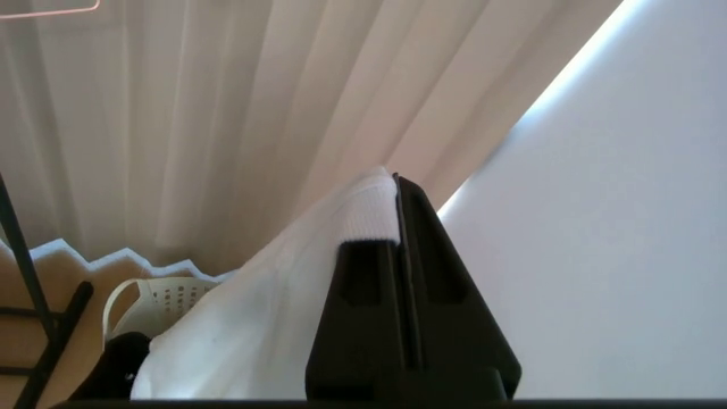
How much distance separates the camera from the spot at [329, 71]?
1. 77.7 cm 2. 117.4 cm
1
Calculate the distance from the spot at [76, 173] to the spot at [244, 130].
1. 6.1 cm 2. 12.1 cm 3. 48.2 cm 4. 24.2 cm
3
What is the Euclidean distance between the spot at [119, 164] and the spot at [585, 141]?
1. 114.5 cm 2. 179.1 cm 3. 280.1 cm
1
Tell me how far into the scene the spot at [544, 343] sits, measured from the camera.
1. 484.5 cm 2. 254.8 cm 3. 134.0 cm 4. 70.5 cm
4
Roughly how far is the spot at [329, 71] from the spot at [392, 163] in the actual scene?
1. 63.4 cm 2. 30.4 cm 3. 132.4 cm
2
